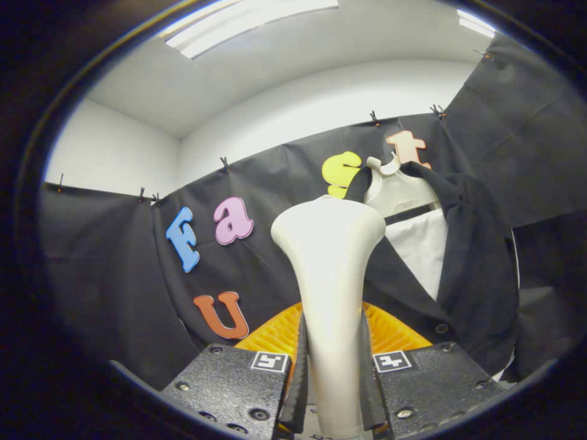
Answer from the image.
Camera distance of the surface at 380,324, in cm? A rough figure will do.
9 cm
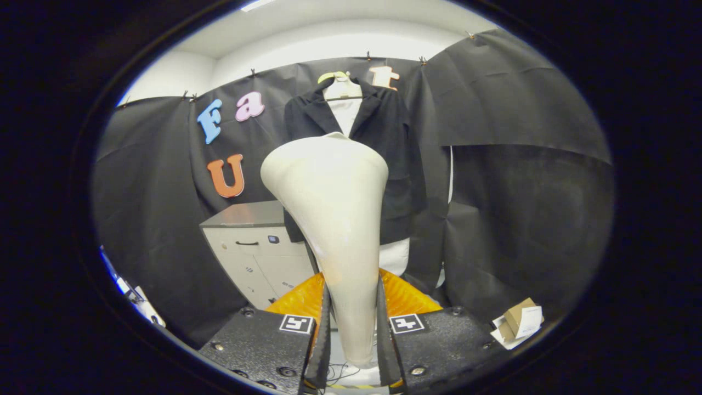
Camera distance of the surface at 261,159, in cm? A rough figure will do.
99 cm
